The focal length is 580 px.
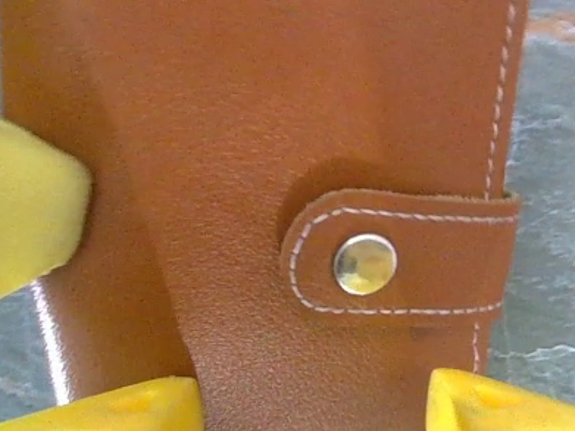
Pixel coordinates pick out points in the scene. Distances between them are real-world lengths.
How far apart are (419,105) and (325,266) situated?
0.028 m

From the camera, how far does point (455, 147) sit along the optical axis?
0.087 meters

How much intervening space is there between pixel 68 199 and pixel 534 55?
90mm

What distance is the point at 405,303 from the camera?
91 mm

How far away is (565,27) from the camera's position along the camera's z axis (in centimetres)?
10.8

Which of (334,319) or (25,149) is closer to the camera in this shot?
(25,149)

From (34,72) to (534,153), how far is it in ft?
0.298

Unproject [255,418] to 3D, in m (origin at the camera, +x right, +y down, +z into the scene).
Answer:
(-0.005, 0.034, 0.098)

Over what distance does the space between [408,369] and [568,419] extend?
0.098 ft

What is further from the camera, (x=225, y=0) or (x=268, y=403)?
(x=268, y=403)

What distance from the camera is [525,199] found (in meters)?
0.114

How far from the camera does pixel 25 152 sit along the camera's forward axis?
7.0cm

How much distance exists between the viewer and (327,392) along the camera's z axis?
0.098 metres

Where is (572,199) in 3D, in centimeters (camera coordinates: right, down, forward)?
(5.6, -0.3, 11.1)

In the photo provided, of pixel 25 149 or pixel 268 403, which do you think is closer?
pixel 25 149

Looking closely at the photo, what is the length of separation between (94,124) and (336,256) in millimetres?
39

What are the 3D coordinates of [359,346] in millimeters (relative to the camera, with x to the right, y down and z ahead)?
(12, 21, 96)

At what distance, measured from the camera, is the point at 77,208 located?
0.268ft

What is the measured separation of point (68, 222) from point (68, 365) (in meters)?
0.025

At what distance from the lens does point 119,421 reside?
0.075 metres

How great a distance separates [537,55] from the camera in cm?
11.1
